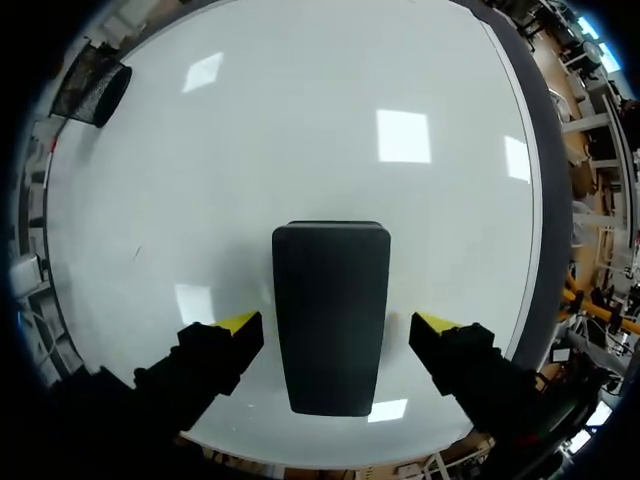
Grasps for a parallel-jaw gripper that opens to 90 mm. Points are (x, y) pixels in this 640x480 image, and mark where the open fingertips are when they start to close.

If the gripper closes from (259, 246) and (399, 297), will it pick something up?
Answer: Yes

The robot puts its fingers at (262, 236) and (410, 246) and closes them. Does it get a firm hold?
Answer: No

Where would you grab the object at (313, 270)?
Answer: [[272, 316], [390, 316]]

